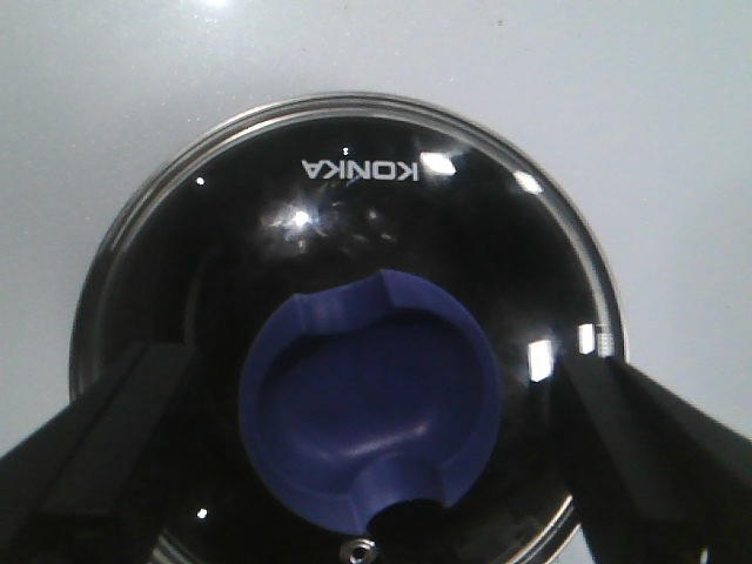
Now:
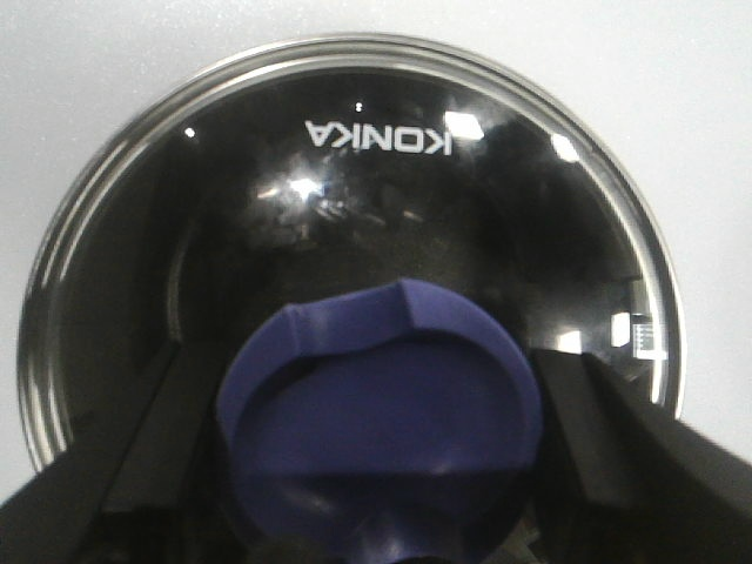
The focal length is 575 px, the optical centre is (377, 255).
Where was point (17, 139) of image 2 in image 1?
[55, 198]
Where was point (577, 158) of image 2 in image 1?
[521, 178]
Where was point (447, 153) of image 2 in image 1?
[415, 179]
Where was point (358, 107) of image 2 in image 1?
[343, 147]
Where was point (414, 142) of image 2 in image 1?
[388, 172]
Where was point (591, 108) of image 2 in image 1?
[544, 142]
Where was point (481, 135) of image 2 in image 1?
[443, 165]
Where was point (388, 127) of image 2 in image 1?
[367, 161]
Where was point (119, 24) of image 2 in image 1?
[140, 97]
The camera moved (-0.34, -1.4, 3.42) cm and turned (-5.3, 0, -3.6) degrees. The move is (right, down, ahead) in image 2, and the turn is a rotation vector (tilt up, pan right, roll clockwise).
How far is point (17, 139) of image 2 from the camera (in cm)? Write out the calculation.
In image 1: (55, 198)
Lens distortion: small
Without the rotation = (55, 198) rotated by (5.3, 0, 3.6) degrees = (56, 123)
Parallax in x = 56 - 17 = 39 px
Pixels from centre = 56 - 377 = -321 px
Depth = (focal length * move right - pixels from centre * move ahead) / parallax = (575 * (-0.34) - (-321) * 3.42) / 39 = (-195.5 - (-1097.82)) / 39 = 902.32 / 39 = 23.1 cm
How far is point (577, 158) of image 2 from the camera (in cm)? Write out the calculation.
In image 1: (521, 178)
Lens distortion: small
Without the rotation = (521, 178) rotated by (5.3, 0, 3.6) degrees = (530, 132)
Parallax in x = 530 - 577 = -47 px
Pixels from centre = 530 - 377 = 153 px
Depth = (focal length * move right - pixels from centre * move ahead) / parallax = (575 * (-0.34) - 153 * 3.42) / (-47) = (-195.5 - 523.26) / (-47) = -718.76 / (-47) = 15.3 cm
